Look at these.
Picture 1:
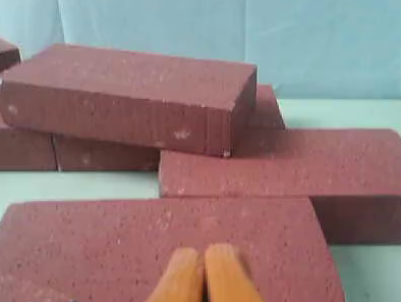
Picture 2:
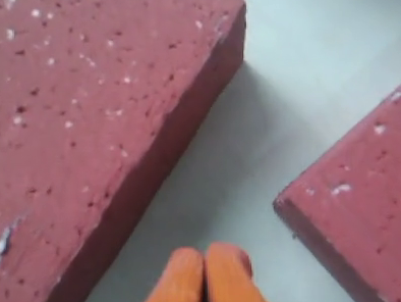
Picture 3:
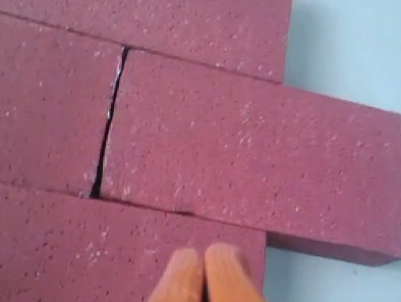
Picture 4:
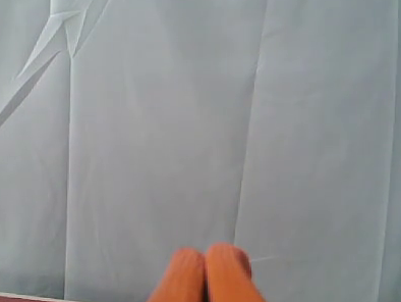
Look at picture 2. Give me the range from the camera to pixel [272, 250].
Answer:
6.6 inches
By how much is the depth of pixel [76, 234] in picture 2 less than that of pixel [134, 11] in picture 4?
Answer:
20.8 inches
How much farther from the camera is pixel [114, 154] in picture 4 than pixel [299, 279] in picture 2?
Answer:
21.3 inches
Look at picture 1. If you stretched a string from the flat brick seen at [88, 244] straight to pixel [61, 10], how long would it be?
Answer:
16.3 inches
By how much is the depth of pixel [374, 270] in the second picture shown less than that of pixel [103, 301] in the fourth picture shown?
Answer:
25.7 inches
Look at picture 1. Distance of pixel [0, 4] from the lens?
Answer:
26.3 inches
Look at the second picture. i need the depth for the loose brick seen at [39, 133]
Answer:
5.1 inches
